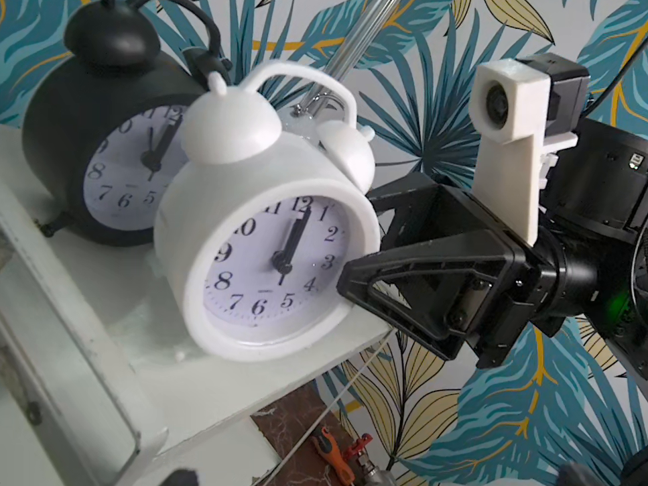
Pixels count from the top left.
To touch the clock at [267, 216], the robot must shift its gripper 4.2 cm to the left, 1.4 cm up and 9.5 cm forward.
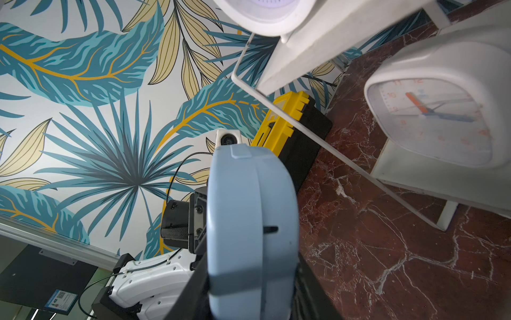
To touch the white rounded-square clock at [437, 91], the robot must shift its gripper 13.0 cm to the right, 7.0 cm up and 7.1 cm forward.
